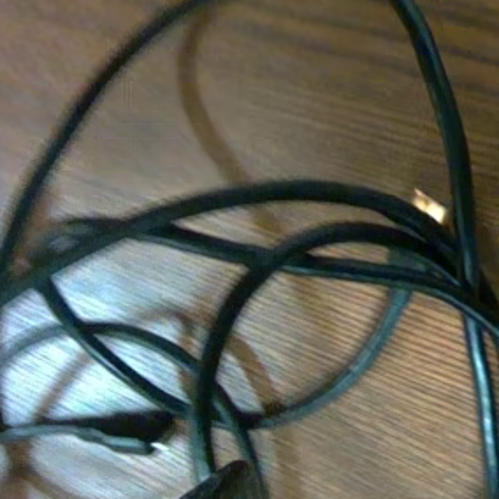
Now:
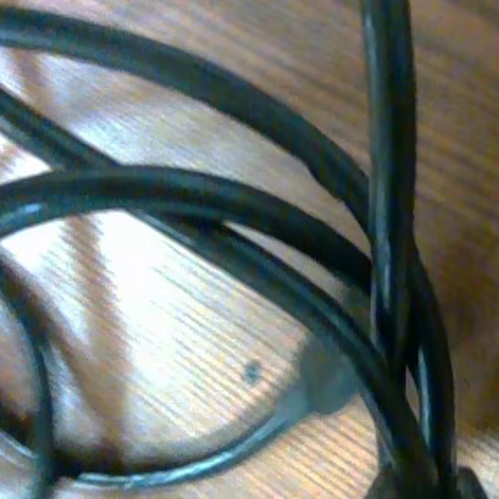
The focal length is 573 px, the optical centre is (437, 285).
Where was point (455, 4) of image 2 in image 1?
[477, 60]
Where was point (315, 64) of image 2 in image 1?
[397, 110]
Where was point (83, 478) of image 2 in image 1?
[267, 423]
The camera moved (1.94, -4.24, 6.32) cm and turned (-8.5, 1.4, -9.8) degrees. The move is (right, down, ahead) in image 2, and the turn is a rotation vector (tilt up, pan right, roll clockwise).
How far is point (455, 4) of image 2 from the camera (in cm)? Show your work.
Match in image 1: (477, 60)
Lens distortion: small
Corrected for the turn = (477, 60) rotated by (8.5, -1.4, 9.8) degrees = (513, -34)
Shift in x = 513 - 455 = 58 px
Pixels from centre = 513 - 437 = 76 px
Depth = (focal length * move right - pixels from centre * move ahead) / shift = (573 * 1.94 - 76 * 6.32) / 58 = (1111.62 - 480.32) / 58 = 631.3 / 58 = 10.9 cm
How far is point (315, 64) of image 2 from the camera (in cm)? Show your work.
Match in image 1: (397, 110)
Lens distortion: small
Corrected for the turn = (397, 110) rotated by (8.5, -1.4, 9.8) degrees = (420, 6)
Shift in x = 420 - 315 = 105 px
Pixels from centre = 420 - 437 = -17 px
Depth = (focal length * move right - pixels from centre * move ahead) / shift = (573 * 1.94 - (-17) * 6.32) / 105 = (1111.62 - (-107.44)) / 105 = 1219.06 / 105 = 11.6 cm
